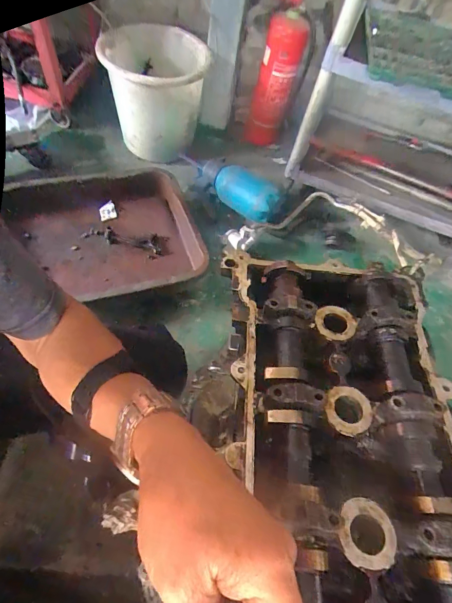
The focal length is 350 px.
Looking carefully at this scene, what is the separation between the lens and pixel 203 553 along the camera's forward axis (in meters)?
0.162

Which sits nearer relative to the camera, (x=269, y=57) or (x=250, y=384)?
(x=250, y=384)

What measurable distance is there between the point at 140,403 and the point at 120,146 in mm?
1168

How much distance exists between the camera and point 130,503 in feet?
2.134

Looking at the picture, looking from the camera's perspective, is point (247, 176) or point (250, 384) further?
point (247, 176)

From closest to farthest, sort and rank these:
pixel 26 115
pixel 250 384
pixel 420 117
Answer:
1. pixel 250 384
2. pixel 26 115
3. pixel 420 117

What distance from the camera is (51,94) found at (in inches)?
43.25

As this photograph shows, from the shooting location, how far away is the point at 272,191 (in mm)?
1032

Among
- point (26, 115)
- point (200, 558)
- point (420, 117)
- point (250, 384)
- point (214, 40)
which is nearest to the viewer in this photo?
point (200, 558)

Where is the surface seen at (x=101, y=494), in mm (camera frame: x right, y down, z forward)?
(-234, 365, 654)

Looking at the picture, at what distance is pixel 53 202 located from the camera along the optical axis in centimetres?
107.3

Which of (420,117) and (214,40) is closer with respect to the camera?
(214,40)

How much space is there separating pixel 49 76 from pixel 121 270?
0.620 metres

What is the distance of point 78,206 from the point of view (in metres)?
1.065

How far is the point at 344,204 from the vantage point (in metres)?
1.115

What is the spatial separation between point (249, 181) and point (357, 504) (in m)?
0.987

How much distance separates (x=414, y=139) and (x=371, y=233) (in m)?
0.506

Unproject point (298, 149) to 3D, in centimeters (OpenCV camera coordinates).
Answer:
(23.4, -49.3, 112.2)

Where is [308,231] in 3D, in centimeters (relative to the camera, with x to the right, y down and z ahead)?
(28.2, -23.8, 118.4)

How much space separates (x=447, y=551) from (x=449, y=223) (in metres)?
1.140

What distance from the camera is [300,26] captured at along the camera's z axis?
97.7 centimetres

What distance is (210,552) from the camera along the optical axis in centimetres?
16.2

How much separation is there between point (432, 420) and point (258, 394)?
0.135 metres
